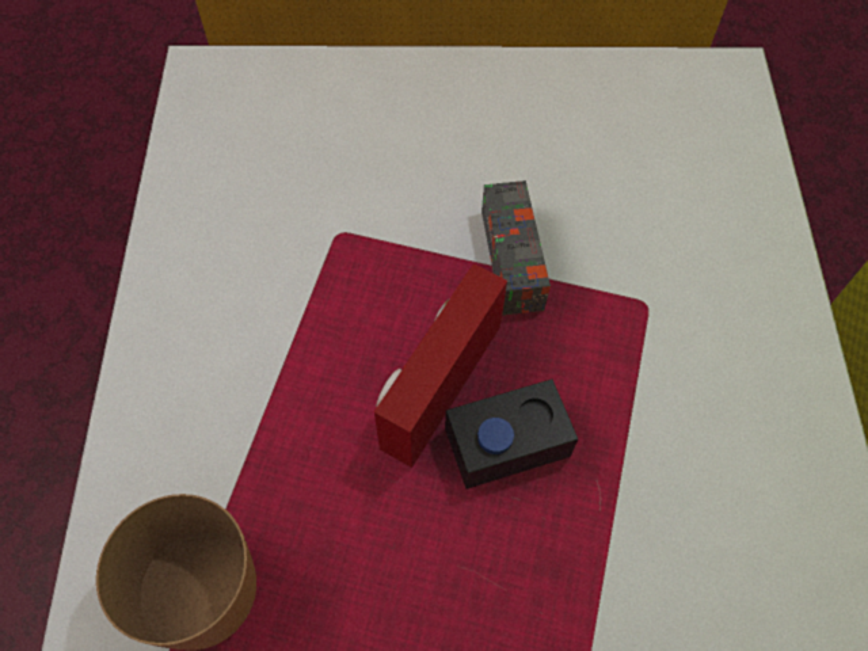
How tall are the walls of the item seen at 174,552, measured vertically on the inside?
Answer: 2.4 in.
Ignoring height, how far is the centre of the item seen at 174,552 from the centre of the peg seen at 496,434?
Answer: 8.1 in.
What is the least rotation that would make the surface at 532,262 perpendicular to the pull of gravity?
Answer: 0°.
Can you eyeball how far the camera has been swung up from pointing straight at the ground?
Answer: 29°.
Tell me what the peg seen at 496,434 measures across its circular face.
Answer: 0.9 in.
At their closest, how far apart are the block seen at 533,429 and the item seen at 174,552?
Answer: 5.5 in.
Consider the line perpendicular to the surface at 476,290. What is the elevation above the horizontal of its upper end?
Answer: 90°.
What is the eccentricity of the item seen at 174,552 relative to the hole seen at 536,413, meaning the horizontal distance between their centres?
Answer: 9.3 in.
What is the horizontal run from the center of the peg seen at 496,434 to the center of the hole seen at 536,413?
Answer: 1.2 in.
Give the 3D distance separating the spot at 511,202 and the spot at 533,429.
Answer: 6.9 in.
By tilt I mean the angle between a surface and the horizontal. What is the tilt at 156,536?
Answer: 84°.
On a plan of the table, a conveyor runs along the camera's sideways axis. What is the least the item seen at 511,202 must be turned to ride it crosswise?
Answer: 8°.
